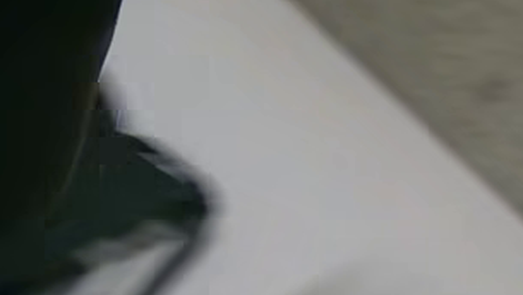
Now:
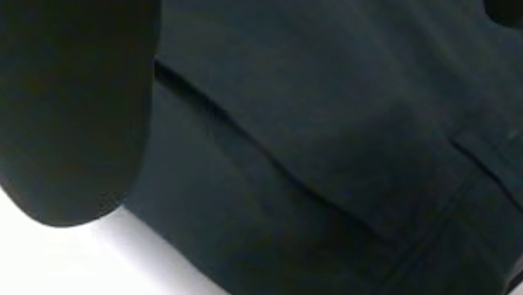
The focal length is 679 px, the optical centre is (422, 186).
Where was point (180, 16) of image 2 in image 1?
out of view
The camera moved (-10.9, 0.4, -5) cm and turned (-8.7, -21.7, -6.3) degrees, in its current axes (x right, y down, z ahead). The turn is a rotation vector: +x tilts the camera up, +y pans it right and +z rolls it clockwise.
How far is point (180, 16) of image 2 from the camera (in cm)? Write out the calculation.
Match in image 1: out of view, so can't triangulate
Depth ≈ 28.1 cm
